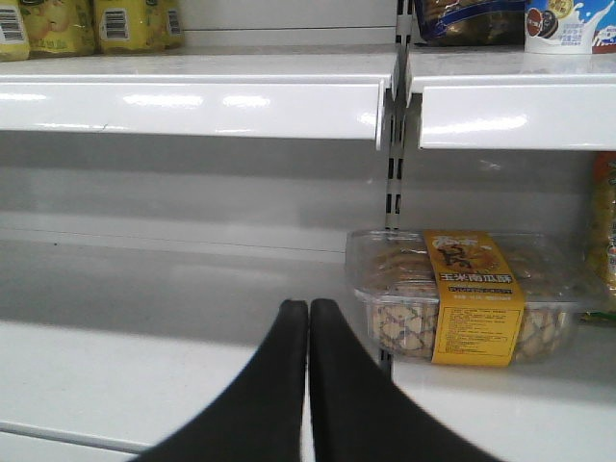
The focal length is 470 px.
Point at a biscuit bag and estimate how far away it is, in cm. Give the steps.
Location: (59, 24)
Edge pixels: (26, 28), (91, 26)
Apparent size = √((91 - 26)² + (28 - 26)²) = 65 px
Actual size ≈ 6.3 cm
Depth = focal length · actual size / apparent size = 470 · 6.3 / 65 = 45.6 cm
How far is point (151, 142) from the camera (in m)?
0.682
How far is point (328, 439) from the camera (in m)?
0.067
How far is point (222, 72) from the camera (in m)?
0.279
